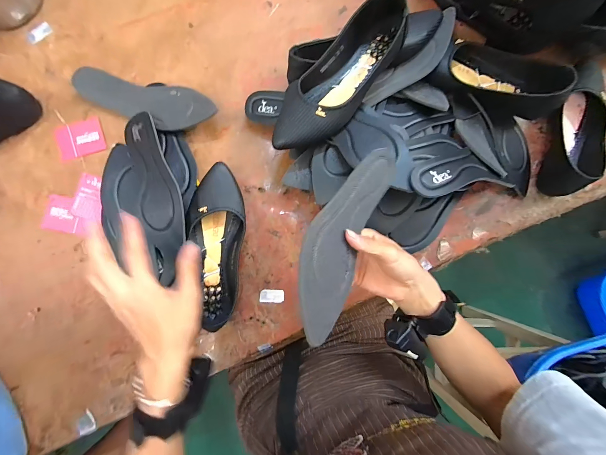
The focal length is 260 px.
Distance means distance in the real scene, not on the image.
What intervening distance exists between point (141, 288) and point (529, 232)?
1285 mm

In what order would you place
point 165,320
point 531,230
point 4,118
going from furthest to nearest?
1. point 531,230
2. point 4,118
3. point 165,320

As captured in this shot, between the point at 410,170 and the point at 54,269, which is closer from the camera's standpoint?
the point at 410,170

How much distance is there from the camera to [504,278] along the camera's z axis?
1128 millimetres

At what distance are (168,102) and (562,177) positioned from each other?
0.660 meters

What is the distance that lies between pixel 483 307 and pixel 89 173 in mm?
1488

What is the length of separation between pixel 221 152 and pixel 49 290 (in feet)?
1.171

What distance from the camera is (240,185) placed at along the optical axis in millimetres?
443

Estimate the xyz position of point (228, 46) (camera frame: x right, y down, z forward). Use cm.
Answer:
(-13.0, -31.4, 45.3)

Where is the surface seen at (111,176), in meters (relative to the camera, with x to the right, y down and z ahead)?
(-0.304, -0.081, 0.413)

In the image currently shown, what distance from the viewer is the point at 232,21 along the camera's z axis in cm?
45.5

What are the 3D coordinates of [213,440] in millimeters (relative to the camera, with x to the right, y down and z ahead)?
(-330, 785, 960)

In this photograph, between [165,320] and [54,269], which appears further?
[54,269]

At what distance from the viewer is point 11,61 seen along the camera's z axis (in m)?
0.429

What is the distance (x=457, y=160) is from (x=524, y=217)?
0.208 m

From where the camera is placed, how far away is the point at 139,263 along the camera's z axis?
27.0cm

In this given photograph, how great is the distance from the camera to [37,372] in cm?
40.8

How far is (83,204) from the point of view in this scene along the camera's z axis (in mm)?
428

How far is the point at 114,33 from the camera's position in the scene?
44.1cm

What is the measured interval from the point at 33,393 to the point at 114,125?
1.457 ft

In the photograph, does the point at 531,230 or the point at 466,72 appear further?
the point at 531,230

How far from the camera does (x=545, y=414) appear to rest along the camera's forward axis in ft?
0.849

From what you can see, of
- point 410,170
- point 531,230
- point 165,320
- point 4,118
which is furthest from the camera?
point 531,230
